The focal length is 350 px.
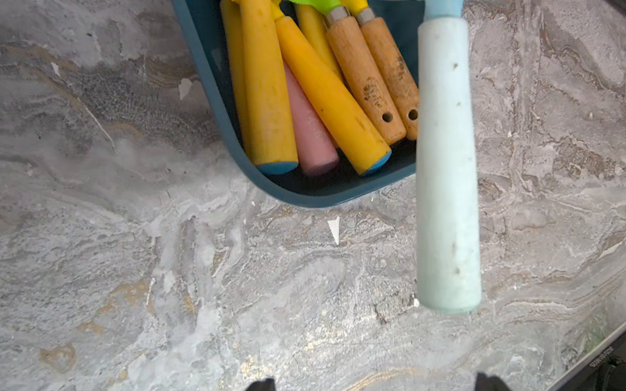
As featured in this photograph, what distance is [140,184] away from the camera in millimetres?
226

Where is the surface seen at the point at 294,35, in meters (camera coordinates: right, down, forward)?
(-0.009, -0.089, 0.213)

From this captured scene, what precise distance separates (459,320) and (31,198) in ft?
0.99

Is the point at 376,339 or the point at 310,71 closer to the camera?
the point at 310,71

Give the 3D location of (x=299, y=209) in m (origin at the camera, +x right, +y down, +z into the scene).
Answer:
(-0.008, 0.010, 0.253)

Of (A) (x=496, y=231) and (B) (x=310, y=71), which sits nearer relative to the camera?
(B) (x=310, y=71)

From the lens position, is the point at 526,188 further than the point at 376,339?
Yes

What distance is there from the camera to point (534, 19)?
0.33 m

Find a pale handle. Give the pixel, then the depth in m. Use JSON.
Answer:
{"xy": [447, 154], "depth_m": 0.113}

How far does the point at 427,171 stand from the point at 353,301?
169mm

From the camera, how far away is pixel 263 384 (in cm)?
9.3

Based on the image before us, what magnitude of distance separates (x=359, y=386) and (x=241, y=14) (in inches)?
9.69

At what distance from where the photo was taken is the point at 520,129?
1.059ft

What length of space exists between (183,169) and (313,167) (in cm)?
8.0

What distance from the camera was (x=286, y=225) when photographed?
25.0 cm

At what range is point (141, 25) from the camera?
0.23 meters

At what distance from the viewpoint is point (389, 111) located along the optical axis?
21.6cm

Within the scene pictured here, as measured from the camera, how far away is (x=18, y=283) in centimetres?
20.8
